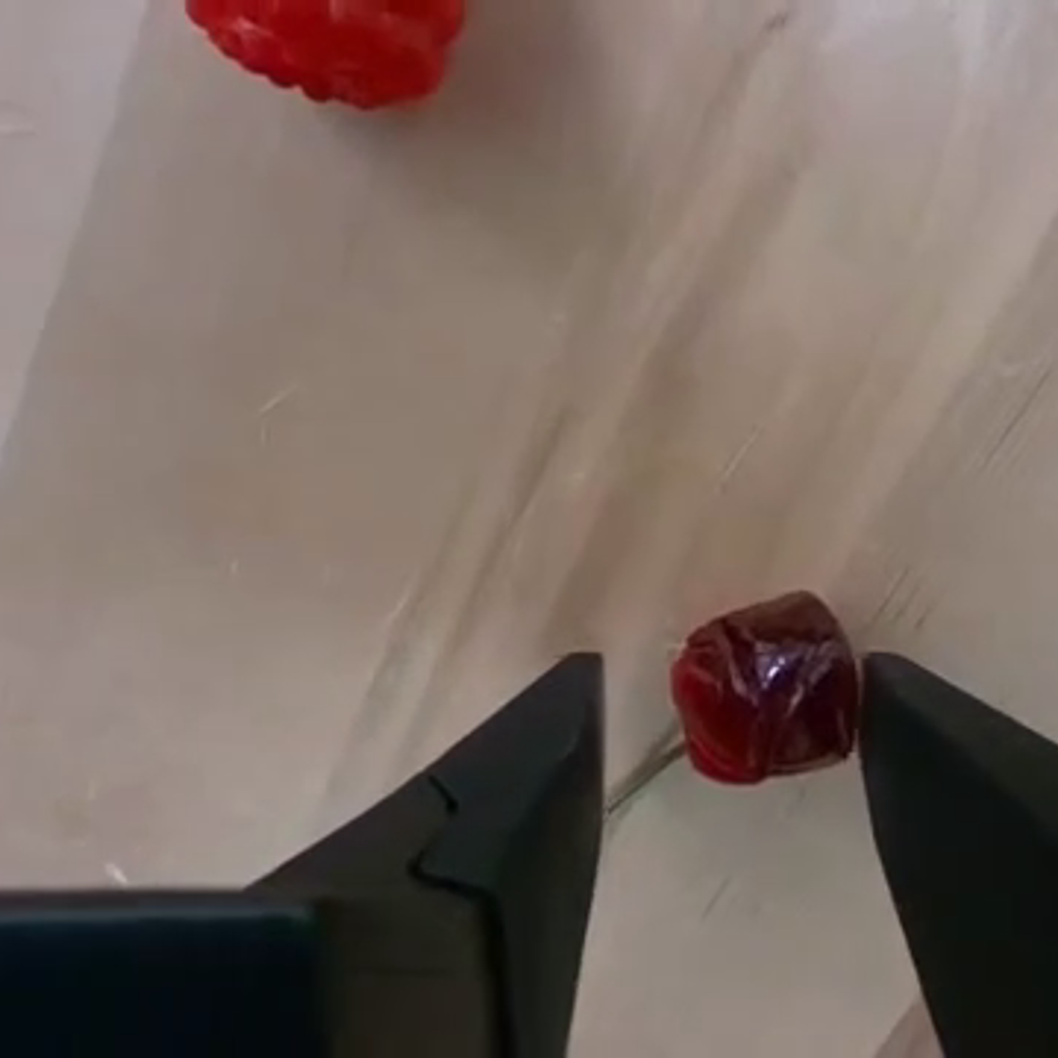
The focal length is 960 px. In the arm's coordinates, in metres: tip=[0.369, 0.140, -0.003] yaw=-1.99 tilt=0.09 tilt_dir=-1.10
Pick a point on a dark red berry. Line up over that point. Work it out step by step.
Dark red berry: pixel (762, 686)
Where the gripper would land: (749, 702)
Offset right in the picture ~ 0.001 m
Offset up in the picture ~ 0.004 m
Picture right, in the arm's axes = (cos(yaw), sin(yaw)) = (cos(-1.99), sin(-1.99)) = (-0.407, -0.913)
Picture up, in the arm's axes = (-sin(yaw), cos(yaw)) = (0.913, -0.407)
Move = offset right * picture right + offset up * picture up = 0.001 * (-0.407, -0.913) + 0.004 * (0.913, -0.407) = (0.003, -0.003) m
New position = tip + move = (0.369, 0.140) + (0.003, -0.003) = (0.372, 0.137) m
Distance to move = sqrt(0.003**2 + (-0.003)**2) = 0.004 m
Lined up before the move (within 0.02 m)? 0.004 < 0.02, so yes
